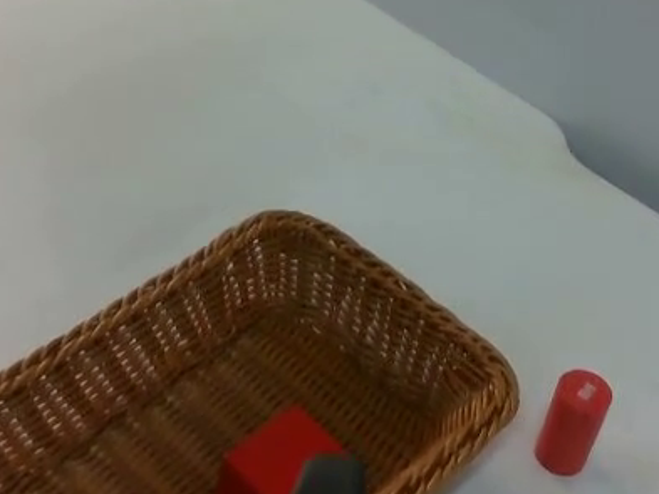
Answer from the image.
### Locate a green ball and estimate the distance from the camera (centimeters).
This image doesn't seem to have a green ball in it.

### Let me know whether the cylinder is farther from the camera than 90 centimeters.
No

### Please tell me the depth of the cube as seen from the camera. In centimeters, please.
48.2 centimeters

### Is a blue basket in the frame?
No

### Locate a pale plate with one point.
I'd need a view that shows the pale plate, and this one doesn't.

